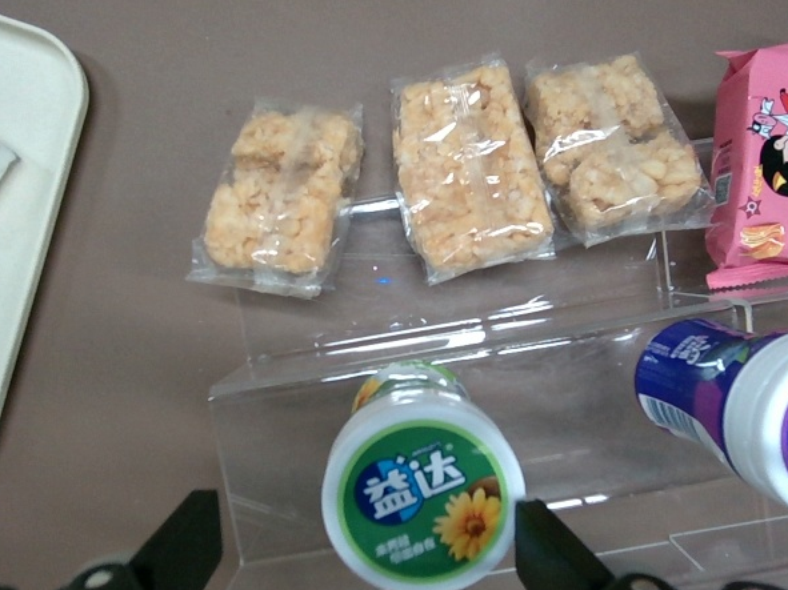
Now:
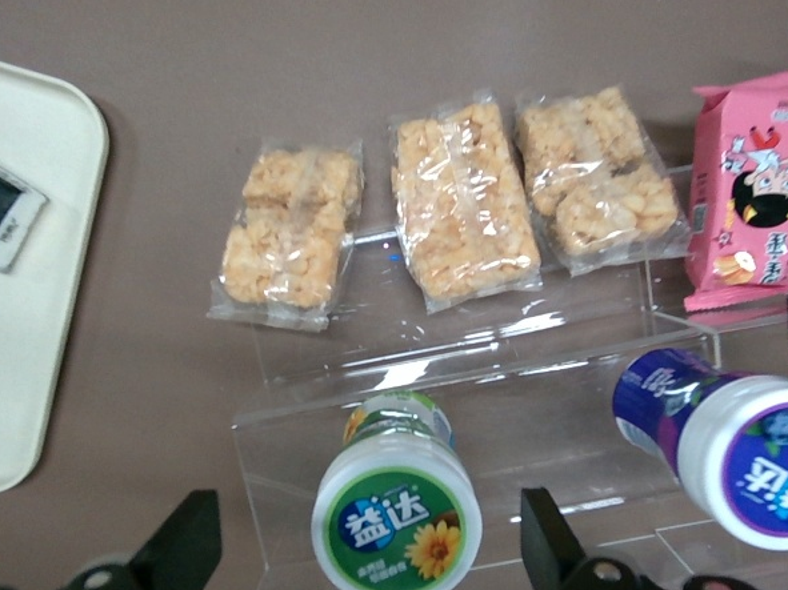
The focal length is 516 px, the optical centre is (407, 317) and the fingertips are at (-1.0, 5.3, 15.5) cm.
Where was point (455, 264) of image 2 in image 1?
[460, 231]
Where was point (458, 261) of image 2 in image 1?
[463, 228]
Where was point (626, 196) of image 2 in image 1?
[645, 162]
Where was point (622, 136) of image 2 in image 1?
[639, 103]
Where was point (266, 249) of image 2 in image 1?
[254, 209]
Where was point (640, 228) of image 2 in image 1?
[661, 195]
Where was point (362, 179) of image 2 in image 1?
[360, 145]
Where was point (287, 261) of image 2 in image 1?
[277, 221]
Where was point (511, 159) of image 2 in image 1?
[522, 123]
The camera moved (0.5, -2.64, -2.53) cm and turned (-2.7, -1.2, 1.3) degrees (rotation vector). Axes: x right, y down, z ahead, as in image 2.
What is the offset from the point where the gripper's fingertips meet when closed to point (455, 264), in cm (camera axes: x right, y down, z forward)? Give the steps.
Match in image 1: (460, 231)
Lens distortion: small
Without the rotation = (460, 231) rotated by (2.7, 1.2, -1.3) degrees = (469, 204)
Disparity in y = 204 - 264 = -60 px
Pixels from centre = 204 - 317 = -113 px
Depth = (focal length × move down - pixels from centre × move ahead) / disparity = (516 × (-2.64) - (-113) × (-2.53)) / (-60) = (-1362.24 - 285.89) / (-60) = -1648.13 / (-60) = 27.5 cm
Right of the camera = (x - centre x) × depth / focal length = (455 - 407) × 27.5 / 516 = 2.6 cm
Down from the camera = (y - centre y) × depth / focal length = (264 - 317) × 27.5 / 516 = -2.8 cm
Offset = (right, down, depth) - fingertips = (2.6, -2.8, 27.5) - (-1.0, 5.3, 15.5) = (3.6, -8.1, 12.0) cm
Is that point where the fingertips would close? no
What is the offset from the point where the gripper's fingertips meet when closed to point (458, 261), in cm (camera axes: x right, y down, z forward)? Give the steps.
Match in image 1: (463, 228)
Lens distortion: small
Without the rotation = (463, 228) rotated by (2.7, 1.2, -1.3) degrees = (472, 201)
Disparity in y = 201 - 261 = -60 px
Pixels from centre = 201 - 317 = -116 px
Depth = (focal length × move down - pixels from centre × move ahead) / disparity = (516 × (-2.64) - (-116) × (-2.53)) / (-60) = (-1362.24 - 293.48) / (-60) = -1655.72 / (-60) = 27.6 cm
Right of the camera = (x - centre x) × depth / focal length = (458 - 407) × 27.6 / 516 = 2.7 cm
Down from the camera = (y - centre y) × depth / focal length = (261 - 317) × 27.6 / 516 = -3.0 cm
Offset = (right, down, depth) - fingertips = (2.7, -3.0, 27.6) - (-1.0, 5.3, 15.5) = (3.7, -8.3, 12.1) cm
Is that point where the fingertips would close? no
